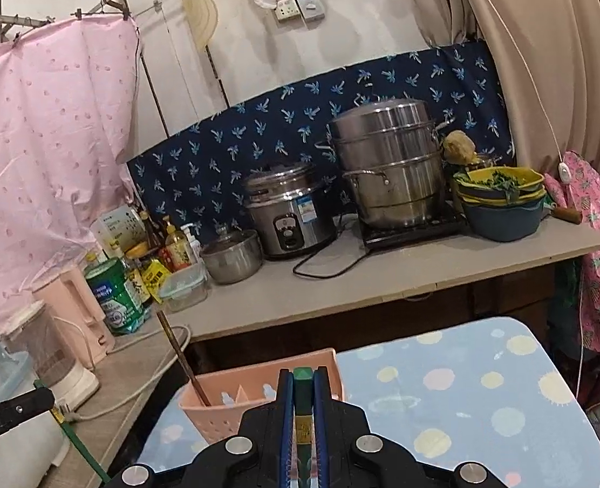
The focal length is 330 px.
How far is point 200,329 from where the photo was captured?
758 millimetres

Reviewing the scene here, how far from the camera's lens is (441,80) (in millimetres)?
1007

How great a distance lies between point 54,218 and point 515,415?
1.195m

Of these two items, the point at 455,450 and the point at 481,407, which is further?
the point at 481,407

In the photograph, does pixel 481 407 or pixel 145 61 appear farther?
pixel 145 61

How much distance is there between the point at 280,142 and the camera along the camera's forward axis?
115.8 centimetres

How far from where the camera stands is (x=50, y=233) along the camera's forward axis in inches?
31.21

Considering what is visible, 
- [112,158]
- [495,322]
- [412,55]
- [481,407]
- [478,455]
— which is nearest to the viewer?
[478,455]

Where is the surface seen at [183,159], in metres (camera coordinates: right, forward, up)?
(-0.448, 1.218, 0.338)

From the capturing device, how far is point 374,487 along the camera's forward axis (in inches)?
2.36

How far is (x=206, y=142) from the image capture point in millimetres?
1184

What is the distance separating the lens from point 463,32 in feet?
3.057

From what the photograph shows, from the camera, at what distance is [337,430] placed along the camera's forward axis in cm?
8.1

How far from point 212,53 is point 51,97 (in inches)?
25.15

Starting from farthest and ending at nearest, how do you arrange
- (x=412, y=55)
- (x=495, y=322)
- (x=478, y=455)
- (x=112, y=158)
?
(x=112, y=158) > (x=412, y=55) > (x=495, y=322) > (x=478, y=455)

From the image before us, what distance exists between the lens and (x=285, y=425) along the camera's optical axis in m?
0.084

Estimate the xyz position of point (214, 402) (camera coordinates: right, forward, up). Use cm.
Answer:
(-11.3, 39.0, -20.3)

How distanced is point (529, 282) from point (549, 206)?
0.288m

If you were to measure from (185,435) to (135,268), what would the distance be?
70.5 centimetres

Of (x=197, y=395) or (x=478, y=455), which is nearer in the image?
(x=478, y=455)

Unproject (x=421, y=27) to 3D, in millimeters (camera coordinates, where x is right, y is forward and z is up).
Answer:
(455, 1040, 865)

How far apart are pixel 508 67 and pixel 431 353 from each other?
967 millimetres

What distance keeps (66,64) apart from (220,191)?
32.27 inches
